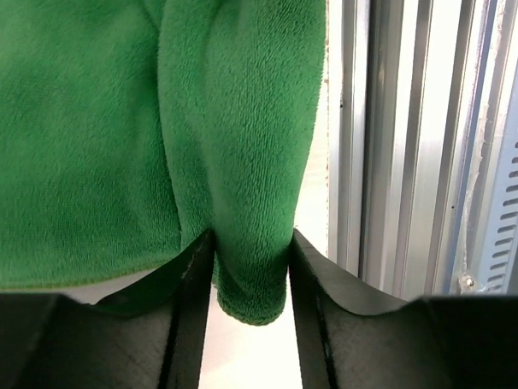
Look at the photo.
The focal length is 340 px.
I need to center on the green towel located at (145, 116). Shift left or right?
Left

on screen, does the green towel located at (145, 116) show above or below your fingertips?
Above

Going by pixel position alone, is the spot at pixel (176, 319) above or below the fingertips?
Below

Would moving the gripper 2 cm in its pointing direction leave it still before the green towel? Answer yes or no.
Yes

